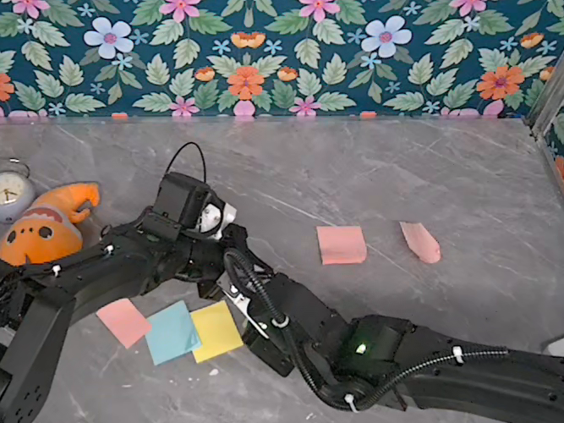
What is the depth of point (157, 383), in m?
0.901
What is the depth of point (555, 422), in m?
0.477
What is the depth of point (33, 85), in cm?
119.8
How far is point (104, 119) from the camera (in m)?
1.247
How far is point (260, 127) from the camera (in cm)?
122.5
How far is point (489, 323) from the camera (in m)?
0.960
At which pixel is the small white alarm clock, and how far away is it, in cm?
(10, 193), 106.5 cm
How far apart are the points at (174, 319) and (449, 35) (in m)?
0.698
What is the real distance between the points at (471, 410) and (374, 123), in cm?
78.1
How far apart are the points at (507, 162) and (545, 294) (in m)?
0.282
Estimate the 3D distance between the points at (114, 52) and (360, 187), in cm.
51.6
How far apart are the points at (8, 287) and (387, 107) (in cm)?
91.2
